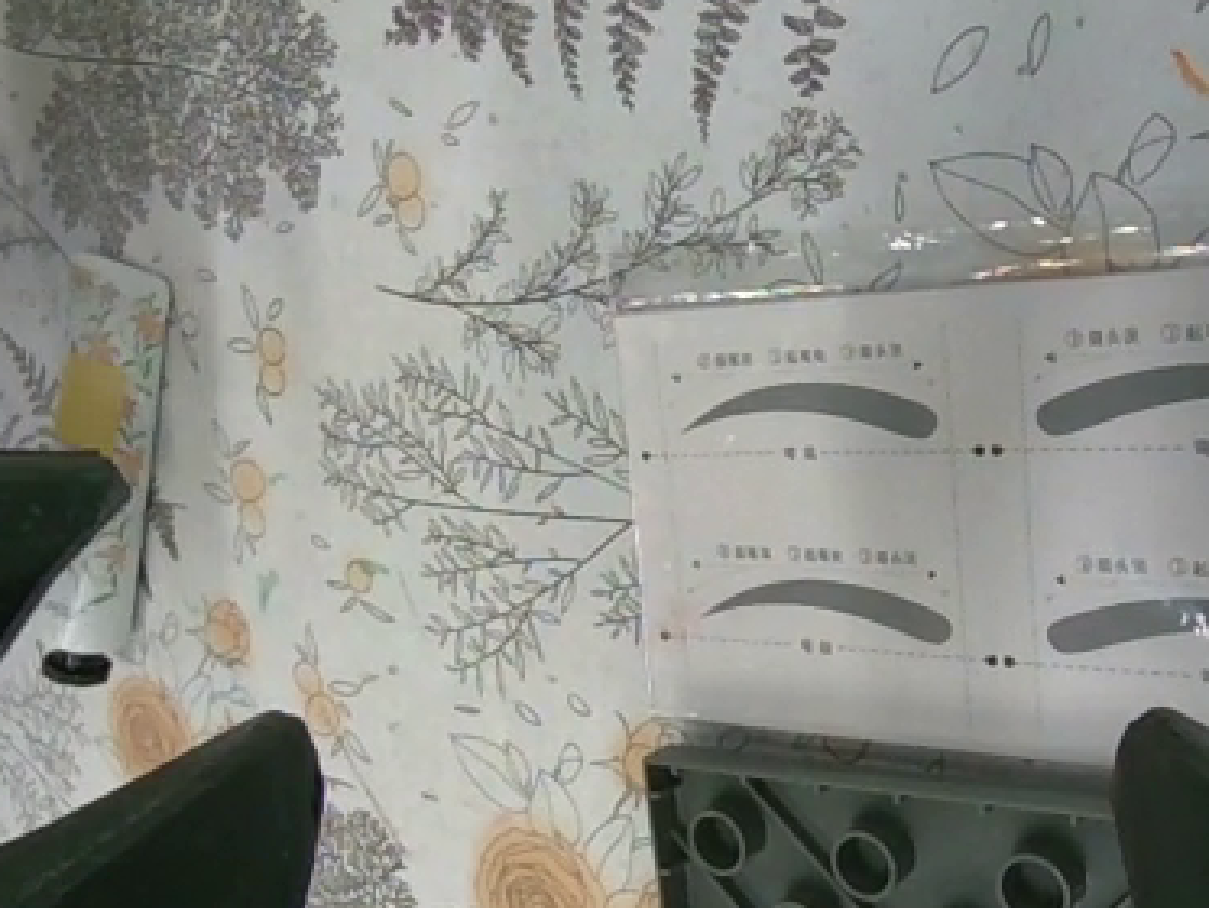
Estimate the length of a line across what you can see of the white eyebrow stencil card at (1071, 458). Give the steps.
Physical size ≈ 7.9 cm
Edge pixels: (1061, 280), (1089, 762)
Size in the image = √((1089 - 1061)² + (762 - 280)²) = 483 px
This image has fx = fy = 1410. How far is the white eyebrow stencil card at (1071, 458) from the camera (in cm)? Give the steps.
Depth = focal length × physical size / size in the image = 1410 × 7.9 / 483 = 23.1 cm
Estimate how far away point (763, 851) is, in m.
0.270
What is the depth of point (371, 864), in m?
0.352
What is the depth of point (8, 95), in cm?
37.2
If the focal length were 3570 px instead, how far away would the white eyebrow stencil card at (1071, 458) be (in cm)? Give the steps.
Depth = focal length × physical size / size in the image = 3570 × 7.9 / 483 = 58.4 cm
